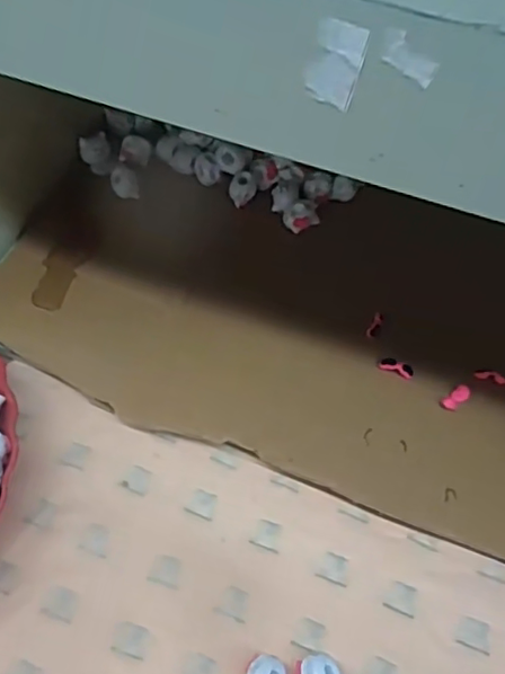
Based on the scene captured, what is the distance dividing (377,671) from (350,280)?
0.271 metres

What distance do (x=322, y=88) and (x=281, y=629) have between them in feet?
0.901

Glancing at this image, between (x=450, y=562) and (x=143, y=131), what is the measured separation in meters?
0.421

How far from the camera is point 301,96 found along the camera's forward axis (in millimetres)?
242

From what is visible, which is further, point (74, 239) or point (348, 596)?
point (74, 239)

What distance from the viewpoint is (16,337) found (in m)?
0.439

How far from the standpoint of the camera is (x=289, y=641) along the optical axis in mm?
350

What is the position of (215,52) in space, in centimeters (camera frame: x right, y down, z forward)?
(-1.4, -9.8, 24.3)

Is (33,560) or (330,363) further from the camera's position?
(330,363)

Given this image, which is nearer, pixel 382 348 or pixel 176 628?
pixel 176 628

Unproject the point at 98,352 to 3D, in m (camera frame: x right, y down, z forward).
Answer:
(-0.107, 0.011, 0.446)

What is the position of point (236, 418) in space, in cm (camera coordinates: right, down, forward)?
(-1.1, 5.4, 42.2)

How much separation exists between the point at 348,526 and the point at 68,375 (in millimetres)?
208

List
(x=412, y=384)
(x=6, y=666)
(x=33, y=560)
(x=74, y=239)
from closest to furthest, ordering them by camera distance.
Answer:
(x=6, y=666) < (x=33, y=560) < (x=412, y=384) < (x=74, y=239)

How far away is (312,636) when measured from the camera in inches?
13.99

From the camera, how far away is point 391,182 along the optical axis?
0.253 metres

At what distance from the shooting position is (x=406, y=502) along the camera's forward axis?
1.301 ft

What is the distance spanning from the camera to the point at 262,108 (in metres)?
0.251

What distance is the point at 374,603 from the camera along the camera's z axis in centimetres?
37.2

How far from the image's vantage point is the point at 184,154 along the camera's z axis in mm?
555

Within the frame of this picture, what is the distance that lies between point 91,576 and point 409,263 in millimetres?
317

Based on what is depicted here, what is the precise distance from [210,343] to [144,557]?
0.519 ft

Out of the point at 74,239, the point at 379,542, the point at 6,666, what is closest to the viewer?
the point at 6,666
